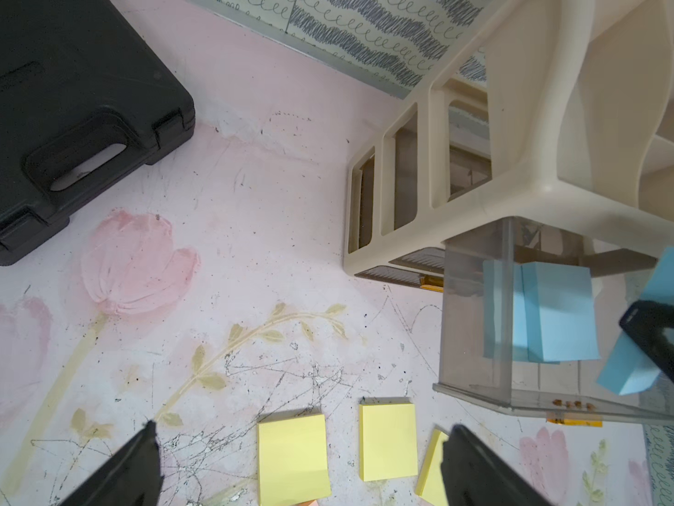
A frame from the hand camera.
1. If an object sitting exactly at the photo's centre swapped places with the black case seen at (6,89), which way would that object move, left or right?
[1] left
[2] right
1
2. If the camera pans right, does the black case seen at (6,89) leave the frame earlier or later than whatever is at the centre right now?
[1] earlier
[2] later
1
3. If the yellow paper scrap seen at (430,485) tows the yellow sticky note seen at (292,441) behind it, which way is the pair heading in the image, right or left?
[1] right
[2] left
1
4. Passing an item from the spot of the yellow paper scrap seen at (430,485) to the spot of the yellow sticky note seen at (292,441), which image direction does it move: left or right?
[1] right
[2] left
2
